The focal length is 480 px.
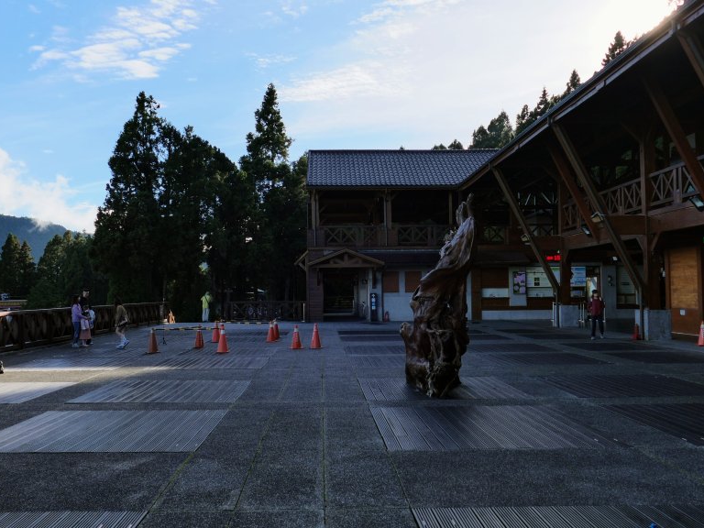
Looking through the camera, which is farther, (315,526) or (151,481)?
(151,481)

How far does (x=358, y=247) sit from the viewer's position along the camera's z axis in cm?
2425

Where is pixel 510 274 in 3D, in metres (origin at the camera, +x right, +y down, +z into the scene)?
(7.92, 0.52, 24.56)

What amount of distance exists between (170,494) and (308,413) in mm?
2706

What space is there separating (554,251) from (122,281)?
2934 cm

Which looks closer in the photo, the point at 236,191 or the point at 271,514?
the point at 271,514

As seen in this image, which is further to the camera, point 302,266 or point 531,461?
point 302,266

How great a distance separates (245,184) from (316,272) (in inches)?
579

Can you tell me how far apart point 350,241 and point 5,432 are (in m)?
19.9

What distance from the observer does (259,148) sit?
40.3 metres

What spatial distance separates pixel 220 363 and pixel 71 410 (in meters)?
4.45

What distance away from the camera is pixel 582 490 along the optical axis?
158 inches

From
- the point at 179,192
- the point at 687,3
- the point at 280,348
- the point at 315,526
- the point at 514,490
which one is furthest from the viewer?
the point at 179,192

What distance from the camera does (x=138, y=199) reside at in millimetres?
32653

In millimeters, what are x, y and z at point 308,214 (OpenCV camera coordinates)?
(-2846, -3163, 30706)

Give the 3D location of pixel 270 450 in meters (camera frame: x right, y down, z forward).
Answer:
(-0.84, 1.91, 4.87)

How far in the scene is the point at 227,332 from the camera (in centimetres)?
1905

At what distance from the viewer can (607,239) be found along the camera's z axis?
16264 mm

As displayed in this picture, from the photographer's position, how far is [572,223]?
65.0 feet

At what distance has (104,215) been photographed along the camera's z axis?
3323cm

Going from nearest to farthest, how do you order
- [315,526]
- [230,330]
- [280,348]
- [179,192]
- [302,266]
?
[315,526] → [280,348] → [230,330] → [302,266] → [179,192]

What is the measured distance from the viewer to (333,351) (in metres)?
12.8

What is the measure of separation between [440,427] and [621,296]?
22489 mm
